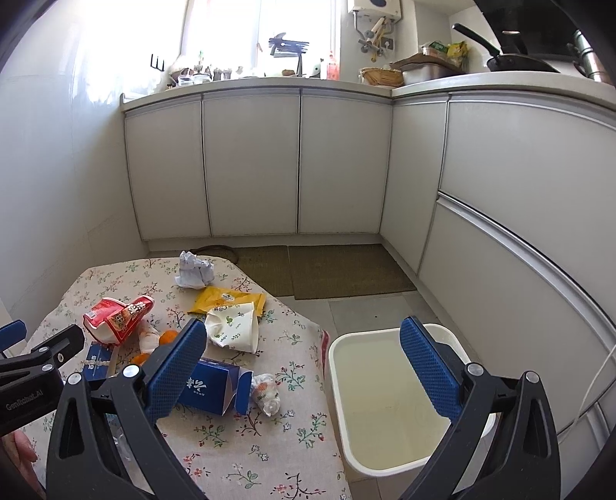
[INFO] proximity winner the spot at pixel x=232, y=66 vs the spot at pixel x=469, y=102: The spot at pixel x=469, y=102
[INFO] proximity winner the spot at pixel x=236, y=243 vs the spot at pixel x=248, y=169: The spot at pixel x=248, y=169
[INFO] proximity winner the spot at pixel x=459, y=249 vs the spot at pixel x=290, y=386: The spot at pixel x=290, y=386
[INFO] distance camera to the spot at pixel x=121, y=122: 67.6 centimeters
